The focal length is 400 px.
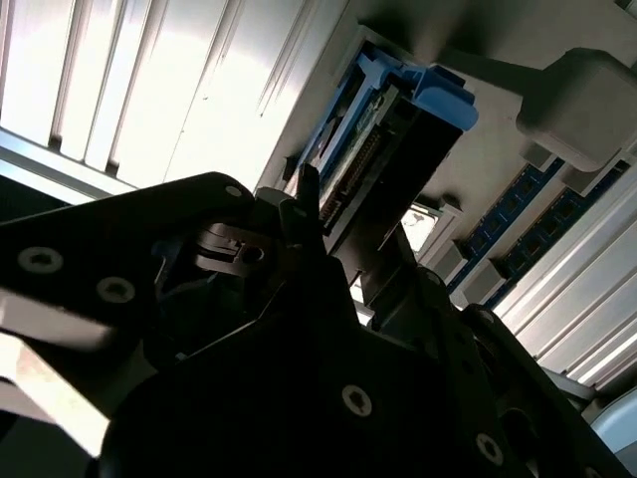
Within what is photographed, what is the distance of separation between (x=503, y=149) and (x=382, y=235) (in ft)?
0.589

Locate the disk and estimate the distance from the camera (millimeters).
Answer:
[383, 149], 116 millimeters

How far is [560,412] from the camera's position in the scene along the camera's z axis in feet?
0.300

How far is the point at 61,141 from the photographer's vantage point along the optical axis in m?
0.271

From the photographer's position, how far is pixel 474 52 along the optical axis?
0.777 feet

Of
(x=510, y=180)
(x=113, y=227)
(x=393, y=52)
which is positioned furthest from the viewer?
(x=510, y=180)

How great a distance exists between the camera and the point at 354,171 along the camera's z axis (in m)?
0.121

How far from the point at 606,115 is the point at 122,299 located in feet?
0.454

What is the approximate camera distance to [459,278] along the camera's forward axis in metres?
0.285

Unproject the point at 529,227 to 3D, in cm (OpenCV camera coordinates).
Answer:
(15.9, -0.7, 29.4)

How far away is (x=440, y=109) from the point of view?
104mm

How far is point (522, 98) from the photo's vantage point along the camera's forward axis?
0.436 feet

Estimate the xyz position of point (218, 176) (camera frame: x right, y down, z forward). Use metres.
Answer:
(-0.028, -0.017, 0.112)

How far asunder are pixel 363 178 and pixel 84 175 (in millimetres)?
245

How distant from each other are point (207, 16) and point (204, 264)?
0.194 meters

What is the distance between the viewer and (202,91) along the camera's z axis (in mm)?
254

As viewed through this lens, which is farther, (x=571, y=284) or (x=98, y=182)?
(x=571, y=284)

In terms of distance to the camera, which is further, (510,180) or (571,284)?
(571,284)
